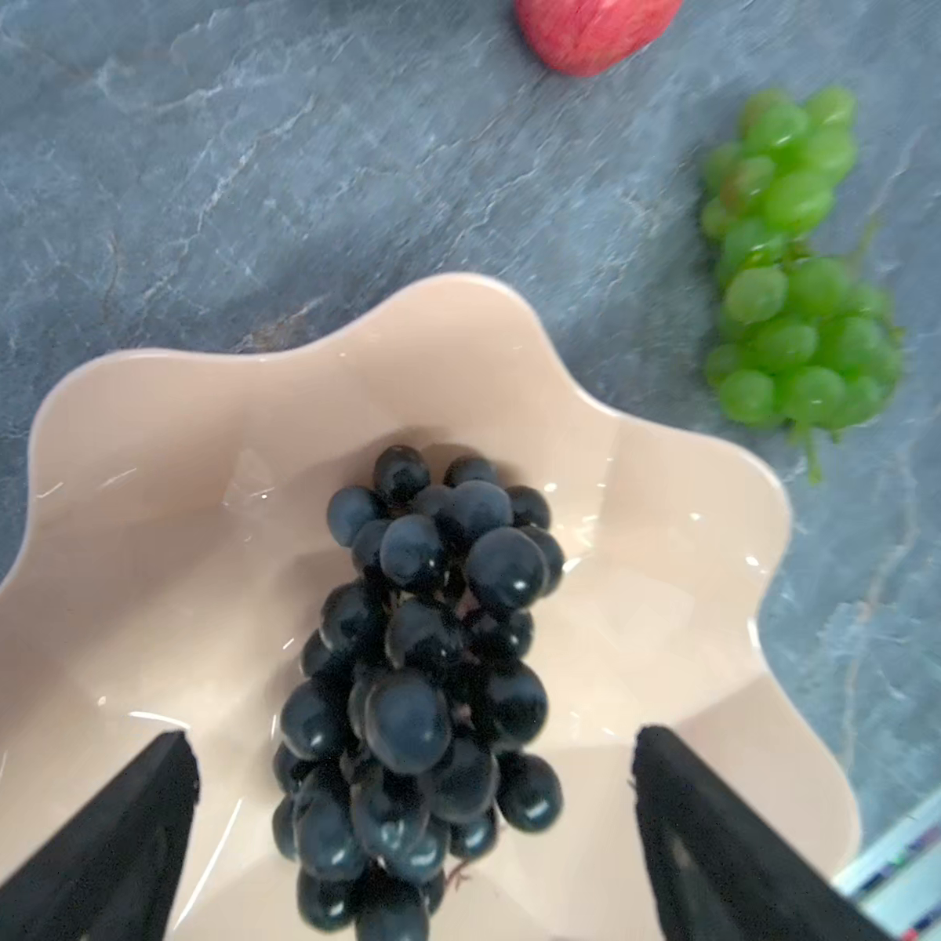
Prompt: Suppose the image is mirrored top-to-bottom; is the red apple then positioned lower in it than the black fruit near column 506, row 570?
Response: yes

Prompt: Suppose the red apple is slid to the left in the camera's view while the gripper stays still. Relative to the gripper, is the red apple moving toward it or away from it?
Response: toward it

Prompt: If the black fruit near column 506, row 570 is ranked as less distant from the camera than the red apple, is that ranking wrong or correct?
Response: correct

